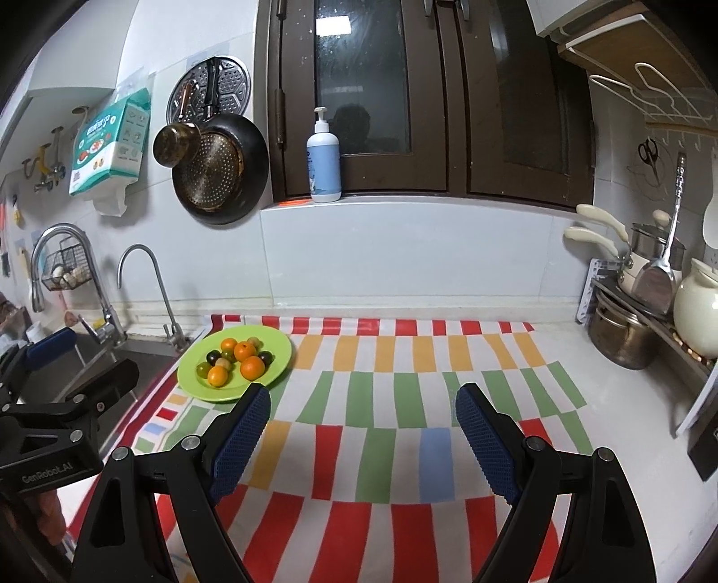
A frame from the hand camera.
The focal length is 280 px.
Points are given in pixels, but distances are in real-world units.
The point at x=450, y=405 and the point at x=421, y=411 are 4 cm apart.
Of the point at x=442, y=359 and the point at x=421, y=411, the lower depth value goes to the point at x=421, y=411.
The point at x=253, y=102 lies at roughly 38 cm from the camera.
The scene depth at the point at x=450, y=405 is 36 cm.
